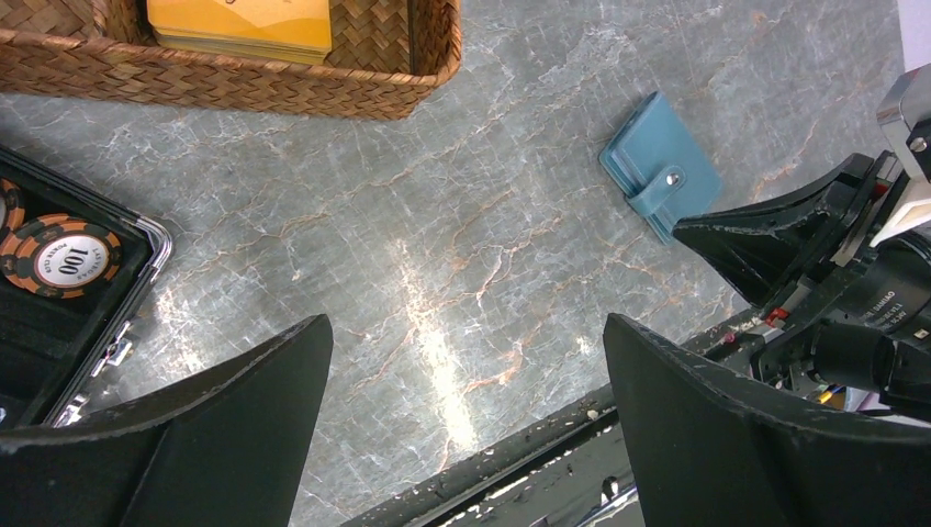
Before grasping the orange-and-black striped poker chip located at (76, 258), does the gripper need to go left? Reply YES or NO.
YES

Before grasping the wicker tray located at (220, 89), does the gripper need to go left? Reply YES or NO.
YES

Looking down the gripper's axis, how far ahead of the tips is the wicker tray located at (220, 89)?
about 13.0 centimetres

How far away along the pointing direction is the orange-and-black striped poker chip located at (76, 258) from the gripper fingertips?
about 6.2 centimetres

